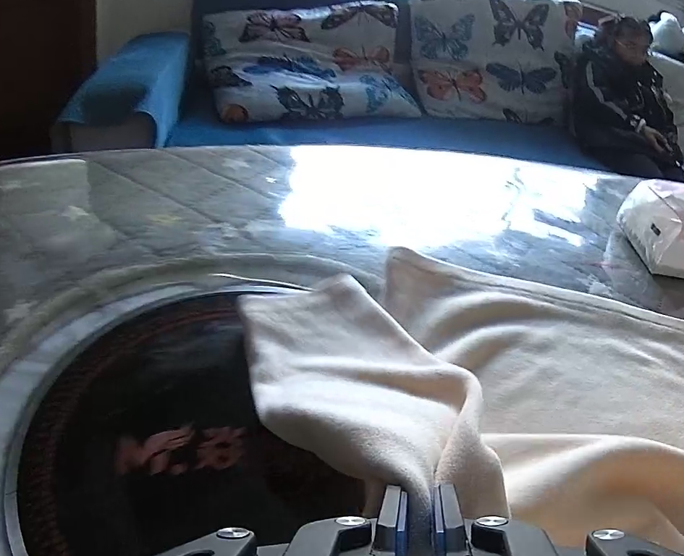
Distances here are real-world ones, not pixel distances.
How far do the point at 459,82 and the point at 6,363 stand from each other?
5.575ft

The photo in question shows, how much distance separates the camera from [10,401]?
0.248 m

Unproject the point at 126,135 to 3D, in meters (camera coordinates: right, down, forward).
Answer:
(-0.463, -0.314, 1.060)

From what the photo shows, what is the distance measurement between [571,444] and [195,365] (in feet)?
0.638

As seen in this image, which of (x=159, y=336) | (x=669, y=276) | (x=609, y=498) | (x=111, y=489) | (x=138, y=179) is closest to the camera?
(x=609, y=498)

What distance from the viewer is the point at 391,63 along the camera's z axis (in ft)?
5.543

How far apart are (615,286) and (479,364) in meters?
0.163

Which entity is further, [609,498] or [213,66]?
[213,66]

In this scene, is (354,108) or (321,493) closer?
(321,493)

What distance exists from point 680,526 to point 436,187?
35.0 cm

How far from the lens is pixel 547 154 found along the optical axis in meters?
1.543

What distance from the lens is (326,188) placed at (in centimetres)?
44.9

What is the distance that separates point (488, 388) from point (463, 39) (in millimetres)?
1664

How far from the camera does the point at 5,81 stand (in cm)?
179.2

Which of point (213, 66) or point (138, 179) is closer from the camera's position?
point (138, 179)

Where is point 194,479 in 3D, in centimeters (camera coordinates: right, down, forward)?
(-6.9, 8.8, 22.5)

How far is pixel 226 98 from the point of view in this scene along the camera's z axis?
1445mm

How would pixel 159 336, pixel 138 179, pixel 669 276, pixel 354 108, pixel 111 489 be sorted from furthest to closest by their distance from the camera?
pixel 354 108 → pixel 138 179 → pixel 669 276 → pixel 159 336 → pixel 111 489

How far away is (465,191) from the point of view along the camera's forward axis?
0.471 meters

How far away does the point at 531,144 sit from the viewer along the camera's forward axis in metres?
1.590

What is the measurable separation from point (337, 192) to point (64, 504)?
0.317 m

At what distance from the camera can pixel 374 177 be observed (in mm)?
475

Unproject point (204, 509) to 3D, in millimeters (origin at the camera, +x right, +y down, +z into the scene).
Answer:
(-63, 97, 213)
